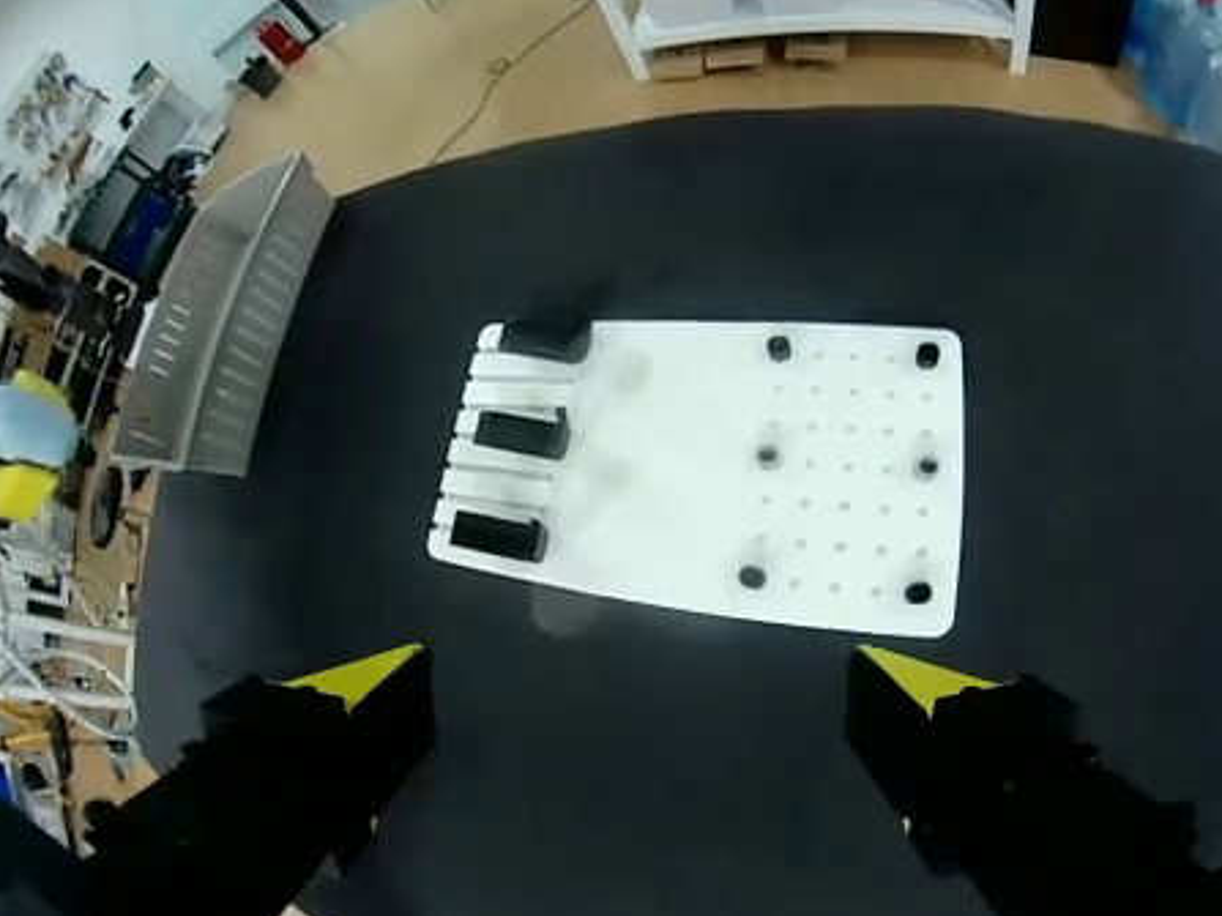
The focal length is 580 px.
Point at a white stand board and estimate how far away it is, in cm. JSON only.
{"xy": [736, 485], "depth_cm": 29.1}
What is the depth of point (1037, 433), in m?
0.253
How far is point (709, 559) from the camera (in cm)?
28.4
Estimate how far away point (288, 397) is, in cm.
43.3
